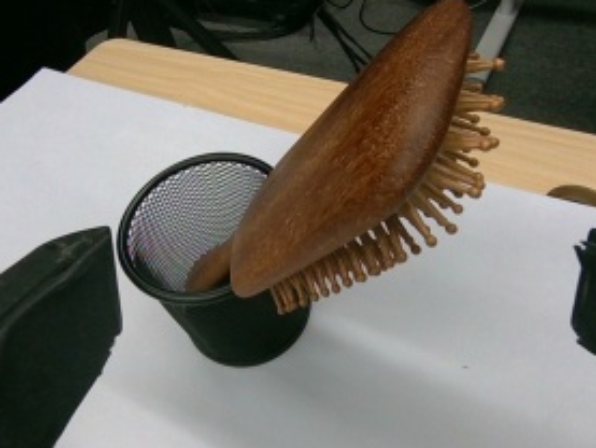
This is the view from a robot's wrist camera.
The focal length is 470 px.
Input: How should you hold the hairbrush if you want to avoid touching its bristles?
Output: By its handle or smooth back
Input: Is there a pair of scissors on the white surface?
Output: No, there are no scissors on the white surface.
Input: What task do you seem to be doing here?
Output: I seem to be putting a wooden hairbrush into a black mesh cup, or taking it out.
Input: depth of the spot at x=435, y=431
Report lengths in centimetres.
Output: ~25.1cm
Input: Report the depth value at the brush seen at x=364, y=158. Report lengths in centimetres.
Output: ~11.6cm
